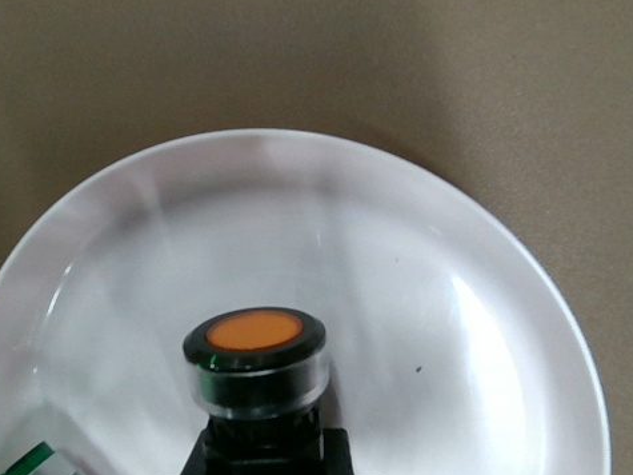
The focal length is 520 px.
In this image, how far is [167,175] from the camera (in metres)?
0.144

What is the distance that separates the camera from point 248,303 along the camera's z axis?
0.154 m

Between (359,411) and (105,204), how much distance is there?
3.77 inches

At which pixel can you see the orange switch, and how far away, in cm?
(257, 360), 11.1 cm

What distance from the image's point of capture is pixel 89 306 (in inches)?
6.22

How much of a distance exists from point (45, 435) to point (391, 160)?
136 millimetres

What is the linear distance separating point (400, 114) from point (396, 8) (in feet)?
0.092

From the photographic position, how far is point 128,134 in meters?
0.156

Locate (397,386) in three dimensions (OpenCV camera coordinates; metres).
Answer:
(0.024, 0.044, 0.151)

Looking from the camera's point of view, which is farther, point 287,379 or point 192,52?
point 192,52

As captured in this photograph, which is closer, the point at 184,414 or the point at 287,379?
the point at 287,379

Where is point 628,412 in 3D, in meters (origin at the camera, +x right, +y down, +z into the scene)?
(0.091, 0.051, 0.148)

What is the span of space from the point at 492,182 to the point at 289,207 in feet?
0.188

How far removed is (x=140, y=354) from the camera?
0.523 feet

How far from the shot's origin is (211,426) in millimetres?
125

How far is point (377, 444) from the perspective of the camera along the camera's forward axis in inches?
6.05

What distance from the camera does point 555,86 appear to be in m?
0.142

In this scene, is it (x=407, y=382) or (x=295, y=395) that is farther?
(x=407, y=382)
